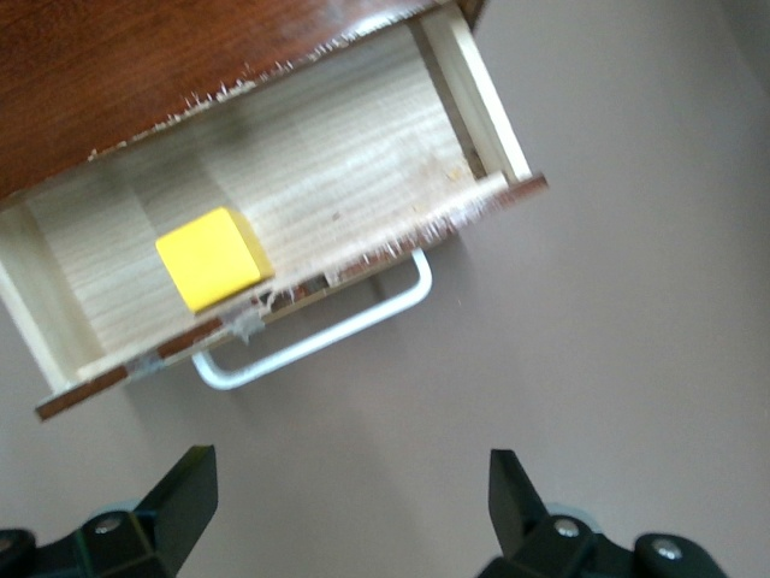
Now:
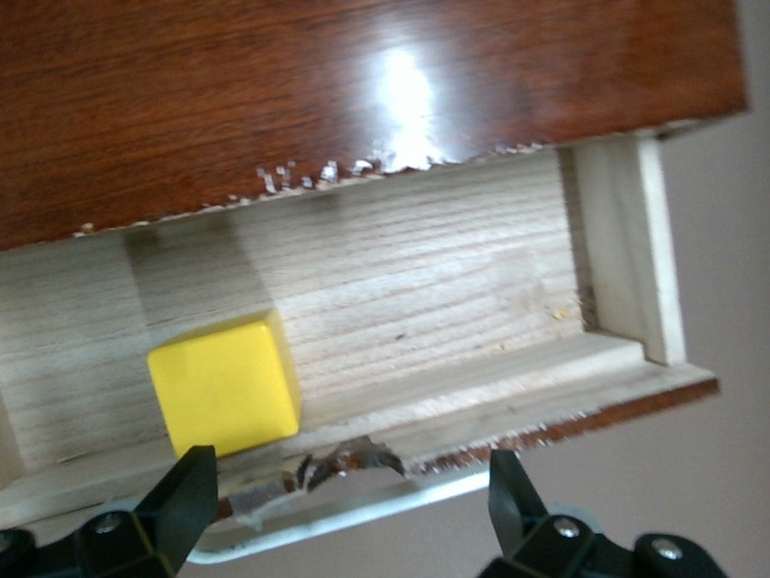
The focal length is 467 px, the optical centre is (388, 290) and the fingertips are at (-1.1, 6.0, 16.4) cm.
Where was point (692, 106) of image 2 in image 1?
out of view
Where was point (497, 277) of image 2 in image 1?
[397, 158]
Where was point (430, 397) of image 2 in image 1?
[351, 243]
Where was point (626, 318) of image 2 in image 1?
[491, 158]
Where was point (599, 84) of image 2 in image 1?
out of view
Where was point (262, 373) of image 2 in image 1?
[228, 241]
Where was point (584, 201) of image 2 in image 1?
[449, 85]
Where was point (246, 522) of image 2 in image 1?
[233, 330]
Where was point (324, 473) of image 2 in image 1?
[282, 298]
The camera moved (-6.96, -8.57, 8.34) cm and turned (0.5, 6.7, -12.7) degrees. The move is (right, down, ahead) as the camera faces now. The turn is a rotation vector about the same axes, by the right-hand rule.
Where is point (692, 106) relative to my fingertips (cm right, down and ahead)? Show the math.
Match in image 1: out of view, so can't triangulate
Depth by eye: about 16.5 cm
Right of the camera: about 10.9 cm
Down from the camera: about -6.6 cm
From the fingertips = (right, down, depth) - fingertips = (10.9, -6.6, 16.5) - (-1.1, 6.0, 16.4) = (12.0, -12.6, 0.1) cm
Would the fingertips close on that exact spot? no
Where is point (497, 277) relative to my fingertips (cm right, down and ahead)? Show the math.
Match in image 1: (397, 158)
Lens distortion: small
Without the rotation = (397, 158) rotated by (-0.5, -6.7, 12.7) degrees = (371, 161)
Shift in x = 371 - 497 = -126 px
Pixels from centre = 371 - 388 = -17 px
Depth = (focal length * move right - pixels from centre * move ahead) / shift = (467 * (-6.96) - (-17) * 8.34) / (-126) = (-3250.32 - (-141.78)) / (-126) = -3108.54 / (-126) = 24.7 cm
Right of the camera = (x - centre x) * depth / focal length = (497 - 388) * 24.7 / 467 = 5.8 cm
Down from the camera = (y - centre y) * depth / focal length = (277 - 290) * 24.7 / 467 = -0.7 cm
From the fingertips = (right, down, depth) - fingertips = (5.8, -0.7, 24.7) - (-1.1, 6.0, 16.4) = (6.9, -6.7, 8.3) cm
Would the fingertips close on that exact spot? no
